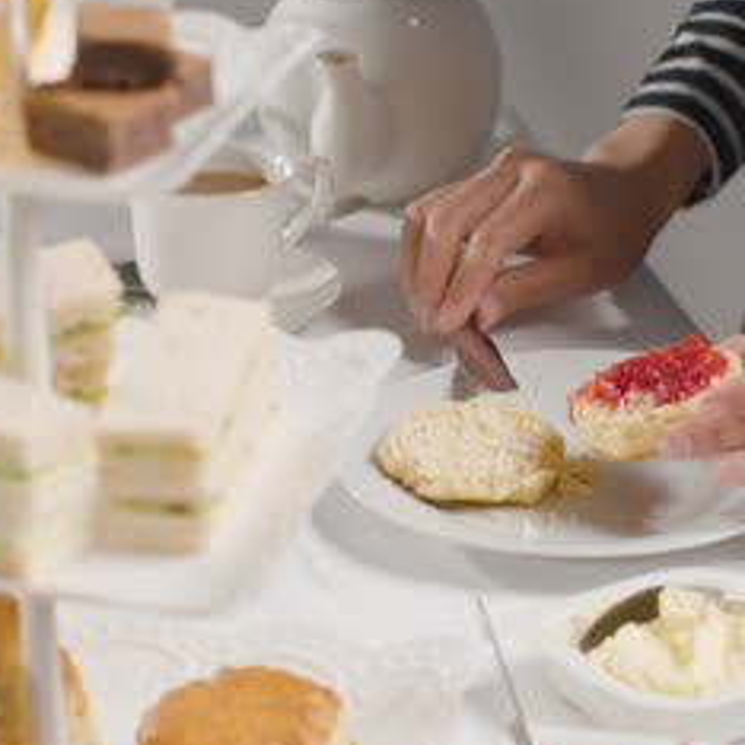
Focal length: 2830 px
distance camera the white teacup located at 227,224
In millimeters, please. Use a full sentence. The white teacup located at 227,224 has a depth from the camera of 1341 millimeters.
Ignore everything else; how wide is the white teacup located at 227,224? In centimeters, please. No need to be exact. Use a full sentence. In reality, the white teacup located at 227,224 is 7 centimeters wide.
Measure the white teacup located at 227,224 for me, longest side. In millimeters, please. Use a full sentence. The length of the white teacup located at 227,224 is about 99 millimeters.
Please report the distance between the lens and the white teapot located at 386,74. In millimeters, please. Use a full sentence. In camera coordinates, the white teapot located at 386,74 has a depth of 1510 millimeters.
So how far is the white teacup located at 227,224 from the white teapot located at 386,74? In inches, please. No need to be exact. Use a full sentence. The direct distance between the white teacup located at 227,224 and the white teapot located at 386,74 works out to 8 inches.
